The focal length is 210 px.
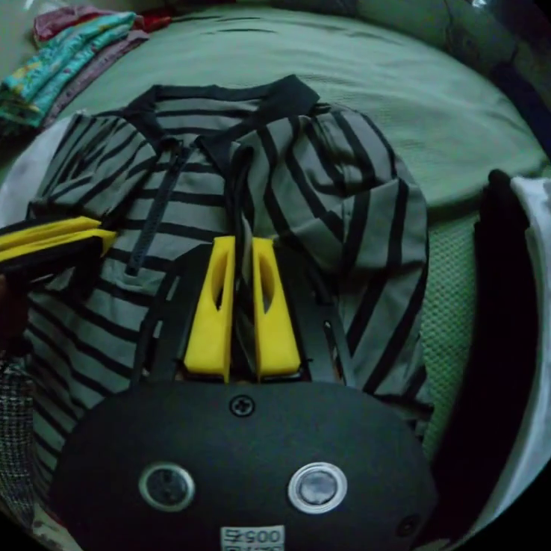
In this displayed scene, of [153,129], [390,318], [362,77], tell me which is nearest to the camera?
[390,318]

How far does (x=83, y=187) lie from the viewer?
5.77 inches

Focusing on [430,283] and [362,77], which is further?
[362,77]

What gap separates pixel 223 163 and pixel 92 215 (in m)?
0.141

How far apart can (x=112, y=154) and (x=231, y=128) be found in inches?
5.80

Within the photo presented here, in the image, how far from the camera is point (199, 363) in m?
0.062

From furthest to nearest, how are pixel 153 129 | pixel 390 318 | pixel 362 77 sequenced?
pixel 362 77 > pixel 153 129 > pixel 390 318

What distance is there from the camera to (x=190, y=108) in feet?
0.612

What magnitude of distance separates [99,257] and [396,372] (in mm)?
261

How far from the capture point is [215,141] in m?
0.174

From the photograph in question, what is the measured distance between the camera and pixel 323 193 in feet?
0.517

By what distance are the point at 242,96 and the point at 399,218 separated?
22.5 cm

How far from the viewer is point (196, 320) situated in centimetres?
7.3

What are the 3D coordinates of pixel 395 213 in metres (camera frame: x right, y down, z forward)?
(0.092, -0.044, 0.142)

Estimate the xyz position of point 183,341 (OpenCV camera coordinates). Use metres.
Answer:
(-0.031, 0.023, 0.066)

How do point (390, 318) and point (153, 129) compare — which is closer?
point (390, 318)

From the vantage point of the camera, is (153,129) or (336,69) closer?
(153,129)

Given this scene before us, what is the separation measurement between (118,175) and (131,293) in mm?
129

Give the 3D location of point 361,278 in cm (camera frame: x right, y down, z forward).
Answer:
(6.2, 0.3, 14.4)

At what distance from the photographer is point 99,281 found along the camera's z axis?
0.494 ft

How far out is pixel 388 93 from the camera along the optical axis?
212 millimetres

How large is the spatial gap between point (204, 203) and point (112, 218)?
93 millimetres

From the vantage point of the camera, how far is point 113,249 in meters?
0.154
